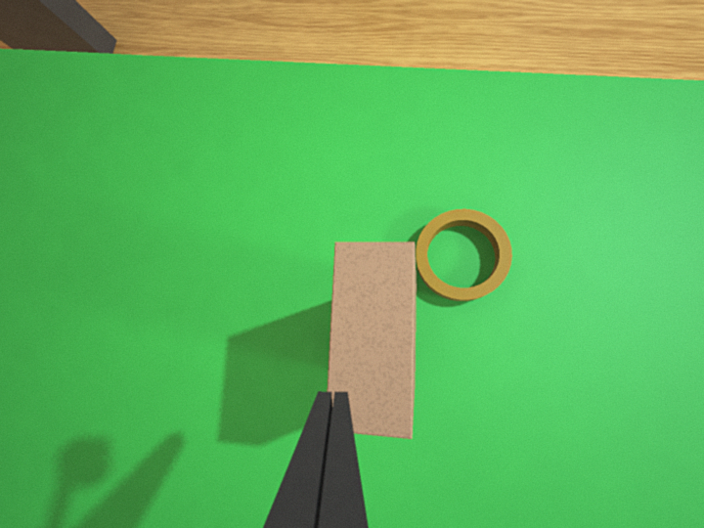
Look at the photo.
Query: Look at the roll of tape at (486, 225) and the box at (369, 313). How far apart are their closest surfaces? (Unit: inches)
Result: 0.4
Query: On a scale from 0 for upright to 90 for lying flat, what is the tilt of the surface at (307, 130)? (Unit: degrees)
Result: 90
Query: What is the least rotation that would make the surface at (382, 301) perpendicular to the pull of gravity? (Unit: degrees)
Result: 0
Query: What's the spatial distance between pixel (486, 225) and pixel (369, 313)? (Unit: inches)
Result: 9.6
